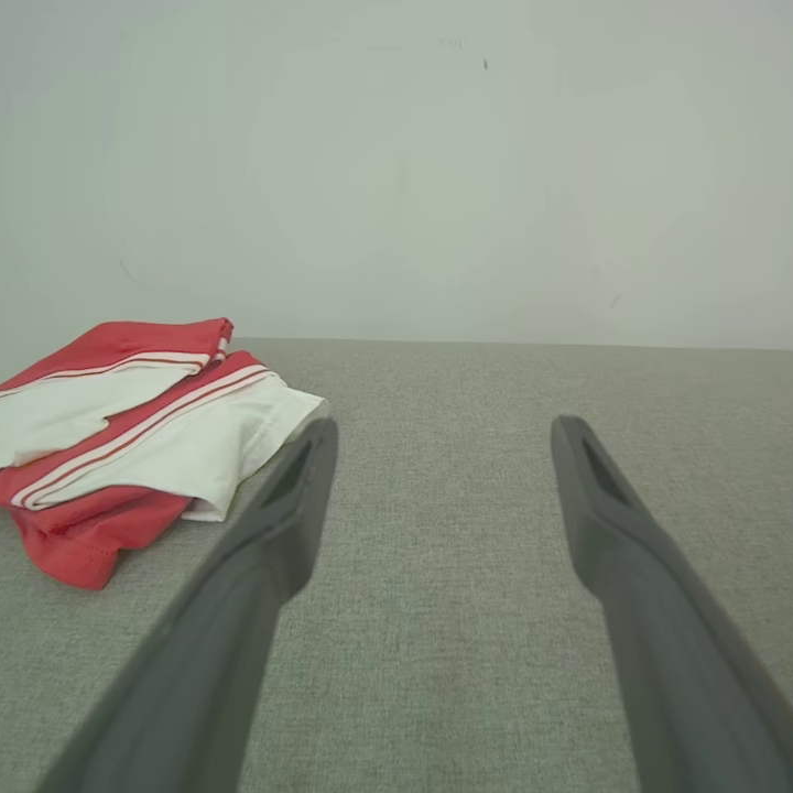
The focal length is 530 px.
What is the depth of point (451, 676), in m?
0.210
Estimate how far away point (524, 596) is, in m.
0.240
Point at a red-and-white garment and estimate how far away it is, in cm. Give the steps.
Position in the image: (111, 444)
Edges: (23, 539), (227, 323)
Span in the image = √((227 − 23)² + (539 − 323)²) = 297 px
Actual span ≈ 18.1 cm
Depth = focal length × actual span / span in the image = 530 × 18.1 / 297 = 32.3 cm
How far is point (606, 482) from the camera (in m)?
0.091
